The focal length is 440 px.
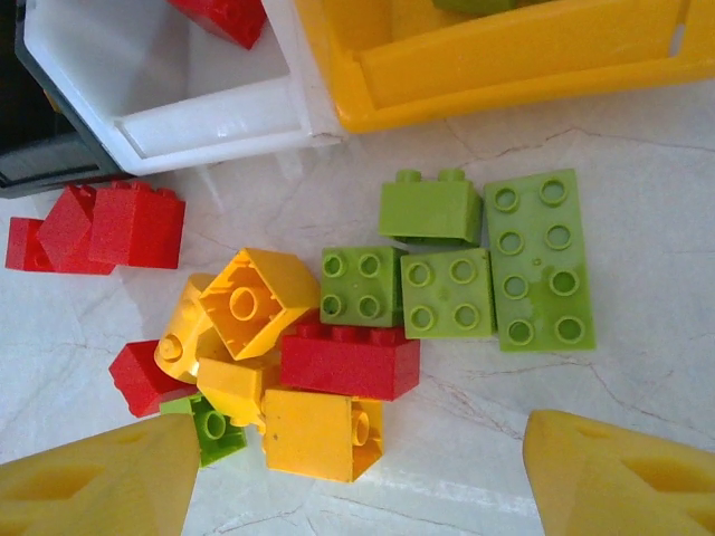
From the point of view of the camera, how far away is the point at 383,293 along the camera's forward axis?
0.554 feet

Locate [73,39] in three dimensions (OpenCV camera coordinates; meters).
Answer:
(-0.119, -0.098, 0.185)

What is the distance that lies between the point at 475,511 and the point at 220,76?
23.9cm

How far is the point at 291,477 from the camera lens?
206 millimetres

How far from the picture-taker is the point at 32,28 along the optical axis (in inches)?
6.90

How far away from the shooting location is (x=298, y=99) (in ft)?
0.53

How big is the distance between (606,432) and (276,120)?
0.494 ft

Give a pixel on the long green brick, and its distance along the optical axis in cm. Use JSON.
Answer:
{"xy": [536, 259], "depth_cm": 15.4}

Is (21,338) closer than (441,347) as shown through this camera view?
No

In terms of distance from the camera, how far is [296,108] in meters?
0.17

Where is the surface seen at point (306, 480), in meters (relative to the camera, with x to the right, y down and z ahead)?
(-0.021, 0.098, 0.202)

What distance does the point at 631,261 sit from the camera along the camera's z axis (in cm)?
15.1

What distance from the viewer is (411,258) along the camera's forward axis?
16.5 centimetres

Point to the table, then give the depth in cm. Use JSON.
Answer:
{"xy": [647, 369], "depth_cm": 14.8}

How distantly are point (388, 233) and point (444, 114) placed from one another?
46mm

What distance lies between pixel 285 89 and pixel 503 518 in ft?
0.60

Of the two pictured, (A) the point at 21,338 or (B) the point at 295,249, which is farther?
(A) the point at 21,338

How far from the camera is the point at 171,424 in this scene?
0.08 m

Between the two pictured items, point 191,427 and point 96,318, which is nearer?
point 191,427
